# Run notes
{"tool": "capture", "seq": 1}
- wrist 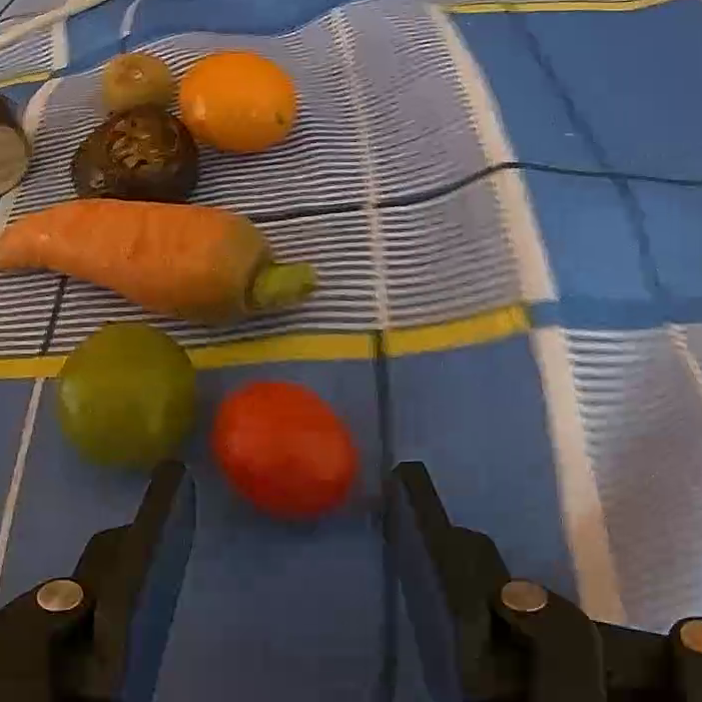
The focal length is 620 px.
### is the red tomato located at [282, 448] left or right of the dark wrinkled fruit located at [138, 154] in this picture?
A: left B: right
B

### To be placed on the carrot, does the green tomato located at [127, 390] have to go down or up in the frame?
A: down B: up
B

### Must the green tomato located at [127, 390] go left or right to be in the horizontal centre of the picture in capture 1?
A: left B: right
B

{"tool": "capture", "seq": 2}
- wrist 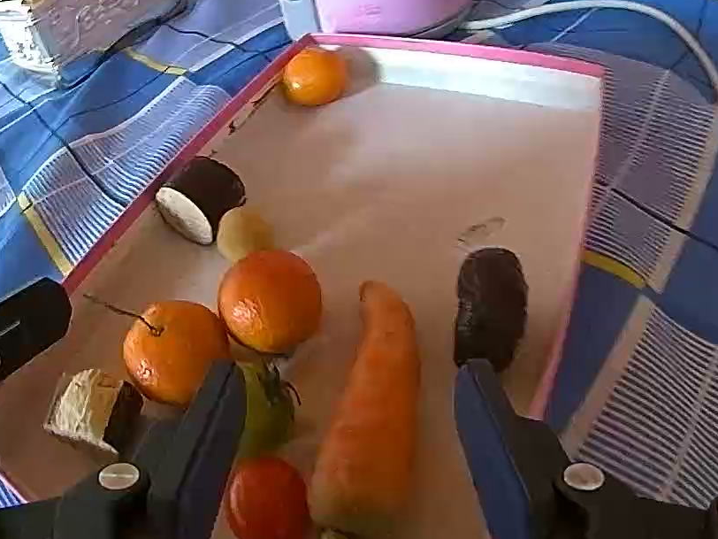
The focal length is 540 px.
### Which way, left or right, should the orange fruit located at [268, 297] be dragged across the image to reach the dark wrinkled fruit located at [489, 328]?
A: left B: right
B

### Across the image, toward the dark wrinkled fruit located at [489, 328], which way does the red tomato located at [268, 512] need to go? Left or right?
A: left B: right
B

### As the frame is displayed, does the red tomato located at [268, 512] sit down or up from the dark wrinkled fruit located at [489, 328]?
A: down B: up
A

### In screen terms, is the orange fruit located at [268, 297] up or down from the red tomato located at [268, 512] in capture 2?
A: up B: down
A

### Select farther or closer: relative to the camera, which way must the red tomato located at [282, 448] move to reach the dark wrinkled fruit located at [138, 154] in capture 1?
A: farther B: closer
A

